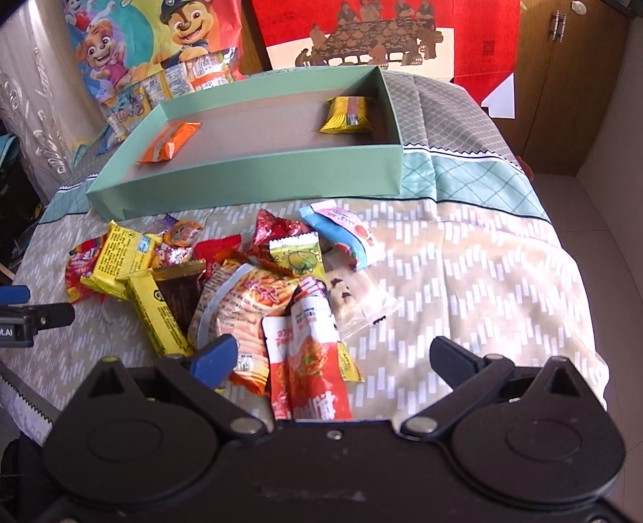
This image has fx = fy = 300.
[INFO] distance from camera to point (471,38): 41.5 cm.
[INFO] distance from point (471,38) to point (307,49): 32.6 cm.
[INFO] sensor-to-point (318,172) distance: 26.8 cm.
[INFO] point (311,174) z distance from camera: 27.0 cm.
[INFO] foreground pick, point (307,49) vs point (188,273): Point (188,273).
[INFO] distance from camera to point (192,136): 41.1 cm.
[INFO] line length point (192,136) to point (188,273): 30.1 cm.
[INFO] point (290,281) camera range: 19.2 cm.
